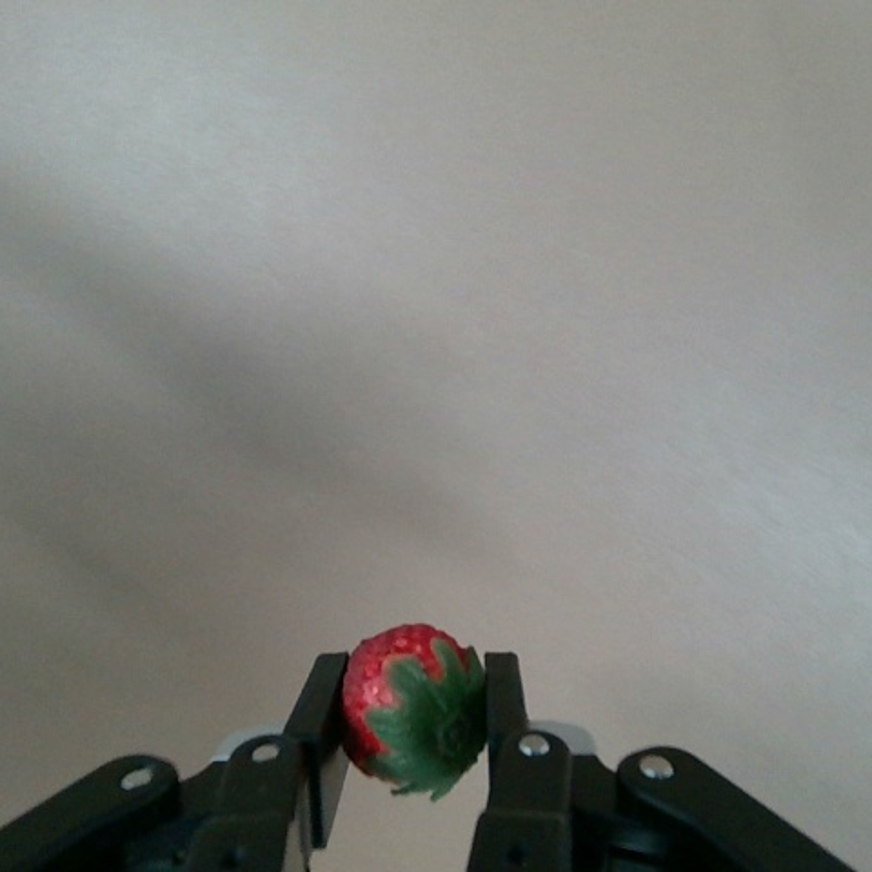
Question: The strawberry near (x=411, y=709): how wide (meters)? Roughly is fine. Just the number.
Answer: 0.03

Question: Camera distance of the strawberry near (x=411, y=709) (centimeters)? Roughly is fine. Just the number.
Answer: 13

